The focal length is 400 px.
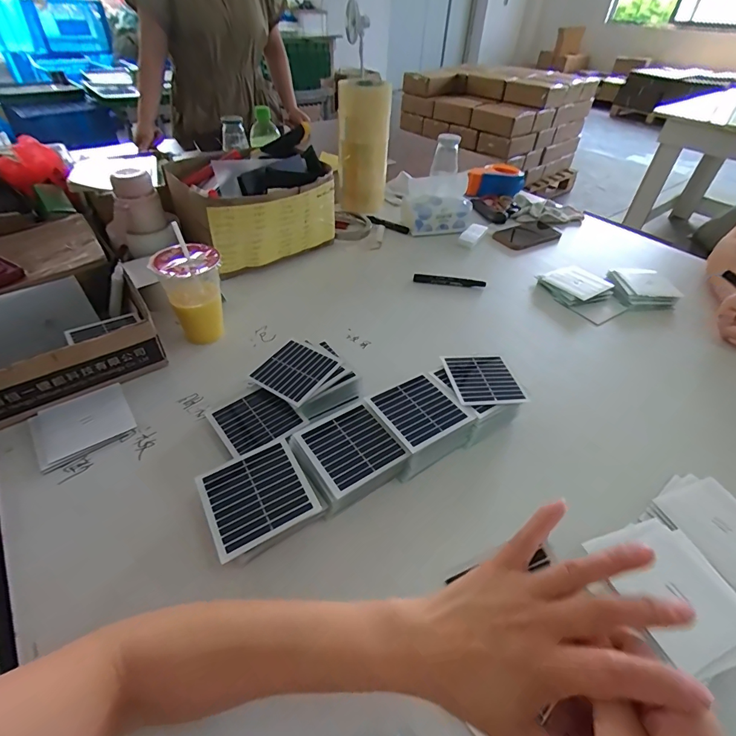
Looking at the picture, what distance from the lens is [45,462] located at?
43.0 cm

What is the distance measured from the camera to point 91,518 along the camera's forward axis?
0.416 meters

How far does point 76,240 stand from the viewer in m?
0.630

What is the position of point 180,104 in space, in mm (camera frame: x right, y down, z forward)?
(-584, -824, 1256)

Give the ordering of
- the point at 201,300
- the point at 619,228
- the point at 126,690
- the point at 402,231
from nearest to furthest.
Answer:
1. the point at 126,690
2. the point at 201,300
3. the point at 402,231
4. the point at 619,228

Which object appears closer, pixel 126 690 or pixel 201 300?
pixel 126 690

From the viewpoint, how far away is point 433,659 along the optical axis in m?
0.248

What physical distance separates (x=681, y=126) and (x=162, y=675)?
276.2 cm

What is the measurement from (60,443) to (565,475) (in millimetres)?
663

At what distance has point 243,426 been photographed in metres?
0.471

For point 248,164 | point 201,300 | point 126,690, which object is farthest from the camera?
point 248,164

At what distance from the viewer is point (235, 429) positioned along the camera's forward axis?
1.538 ft

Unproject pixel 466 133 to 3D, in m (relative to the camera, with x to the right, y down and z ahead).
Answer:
(0.609, -1.442, 2.475)

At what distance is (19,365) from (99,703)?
361 mm

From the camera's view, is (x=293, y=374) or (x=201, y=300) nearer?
(x=293, y=374)

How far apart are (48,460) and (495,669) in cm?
46.9

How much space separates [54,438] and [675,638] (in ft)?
2.057

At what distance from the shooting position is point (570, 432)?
2.010ft

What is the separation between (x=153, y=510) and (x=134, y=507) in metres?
0.021

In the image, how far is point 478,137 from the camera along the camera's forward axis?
97.37 inches

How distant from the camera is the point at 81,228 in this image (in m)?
0.668

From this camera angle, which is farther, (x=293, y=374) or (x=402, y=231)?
(x=402, y=231)

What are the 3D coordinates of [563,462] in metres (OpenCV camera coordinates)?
(0.296, 0.143, 0.608)
